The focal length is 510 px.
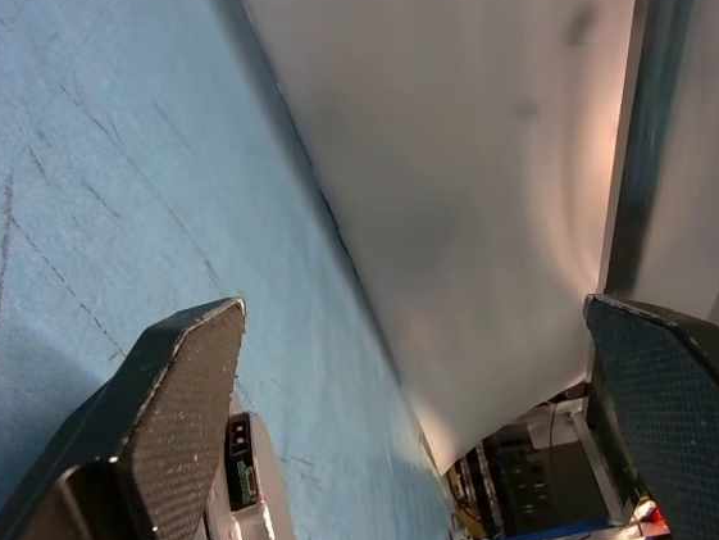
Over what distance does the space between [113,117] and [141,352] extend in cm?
18.6

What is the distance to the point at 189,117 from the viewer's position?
12.30 inches

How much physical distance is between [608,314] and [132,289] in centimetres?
17.3

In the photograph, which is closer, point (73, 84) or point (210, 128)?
point (73, 84)

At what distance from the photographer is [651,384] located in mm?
81

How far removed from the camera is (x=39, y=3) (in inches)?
7.55

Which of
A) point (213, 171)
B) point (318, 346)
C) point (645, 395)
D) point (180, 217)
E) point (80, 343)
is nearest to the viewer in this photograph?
point (645, 395)

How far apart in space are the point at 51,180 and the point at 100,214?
0.024 m

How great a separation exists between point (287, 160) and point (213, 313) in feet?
1.590

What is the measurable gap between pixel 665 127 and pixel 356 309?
476mm

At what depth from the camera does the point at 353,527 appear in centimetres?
42.9

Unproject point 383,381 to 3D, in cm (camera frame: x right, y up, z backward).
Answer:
(3.8, -17.6, -79.0)

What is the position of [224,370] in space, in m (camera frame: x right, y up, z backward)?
(-0.025, -0.019, -0.094)

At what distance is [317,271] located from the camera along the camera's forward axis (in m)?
0.562

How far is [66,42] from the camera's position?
202 mm

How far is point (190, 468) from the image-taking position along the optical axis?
7.5 cm

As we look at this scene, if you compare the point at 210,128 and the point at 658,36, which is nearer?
the point at 210,128

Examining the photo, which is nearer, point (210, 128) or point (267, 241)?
point (210, 128)

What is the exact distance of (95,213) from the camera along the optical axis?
19.0cm

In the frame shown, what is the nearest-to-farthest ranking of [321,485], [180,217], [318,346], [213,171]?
[180,217] < [213,171] < [321,485] < [318,346]

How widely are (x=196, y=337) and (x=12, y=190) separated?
115 mm

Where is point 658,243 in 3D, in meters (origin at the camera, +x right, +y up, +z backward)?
(0.454, 0.041, -0.746)

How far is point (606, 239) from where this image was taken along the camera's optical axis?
2.735 feet
